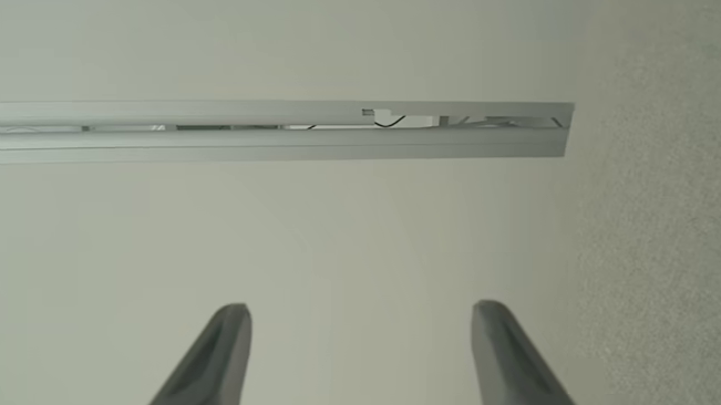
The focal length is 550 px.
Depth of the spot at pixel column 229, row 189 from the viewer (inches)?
28.9 in
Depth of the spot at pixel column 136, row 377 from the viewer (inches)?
33.5 in
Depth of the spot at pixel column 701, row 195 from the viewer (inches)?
8.6 in
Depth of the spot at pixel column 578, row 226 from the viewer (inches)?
13.4 in
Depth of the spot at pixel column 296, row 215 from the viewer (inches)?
29.3 in
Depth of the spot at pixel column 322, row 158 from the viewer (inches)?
28.2 in
